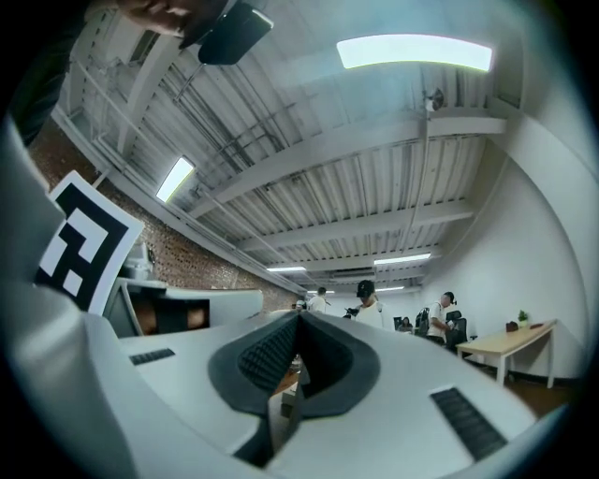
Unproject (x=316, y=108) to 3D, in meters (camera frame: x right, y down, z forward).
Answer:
(0.192, -1.294, 1.129)

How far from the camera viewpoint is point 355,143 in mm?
1094

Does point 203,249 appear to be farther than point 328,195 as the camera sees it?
Yes

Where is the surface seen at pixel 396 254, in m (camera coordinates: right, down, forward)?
(2.606, 0.421, 3.306)

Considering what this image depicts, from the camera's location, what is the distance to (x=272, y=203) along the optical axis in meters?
2.40

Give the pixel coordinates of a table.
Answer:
(510, 343)

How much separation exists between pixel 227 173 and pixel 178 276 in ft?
7.82

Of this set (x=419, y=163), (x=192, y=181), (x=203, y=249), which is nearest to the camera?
(x=419, y=163)

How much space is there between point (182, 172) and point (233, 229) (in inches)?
83.75

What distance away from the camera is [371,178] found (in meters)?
1.73

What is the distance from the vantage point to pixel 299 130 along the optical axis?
1350 millimetres

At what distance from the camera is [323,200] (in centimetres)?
221.9

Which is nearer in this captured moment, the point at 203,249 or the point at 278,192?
the point at 278,192

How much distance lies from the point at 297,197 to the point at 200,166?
160.4 centimetres

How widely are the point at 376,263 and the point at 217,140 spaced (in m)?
3.37

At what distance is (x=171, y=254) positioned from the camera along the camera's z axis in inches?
94.20

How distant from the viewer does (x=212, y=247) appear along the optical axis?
3.25 metres

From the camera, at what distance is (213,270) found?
3261 mm
